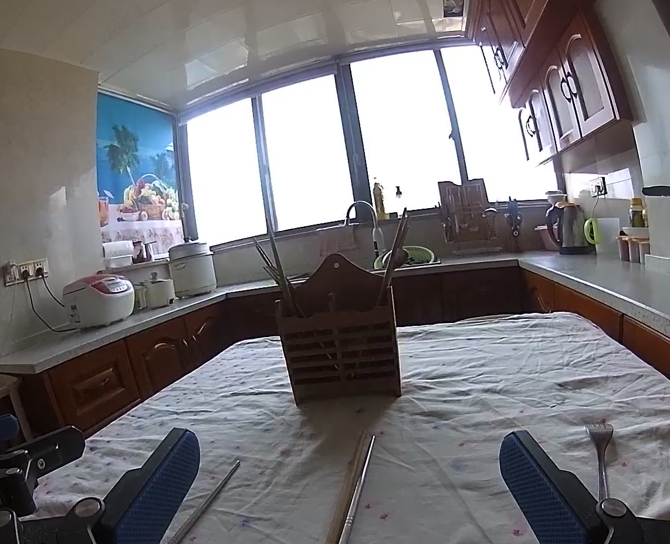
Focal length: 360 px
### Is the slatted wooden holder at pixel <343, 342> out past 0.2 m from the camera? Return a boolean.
true

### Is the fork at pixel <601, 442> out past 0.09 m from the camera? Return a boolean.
true

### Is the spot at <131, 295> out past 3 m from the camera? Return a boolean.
false

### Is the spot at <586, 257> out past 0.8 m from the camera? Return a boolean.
true

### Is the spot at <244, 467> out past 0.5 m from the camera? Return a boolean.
false

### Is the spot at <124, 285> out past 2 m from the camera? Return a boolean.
false

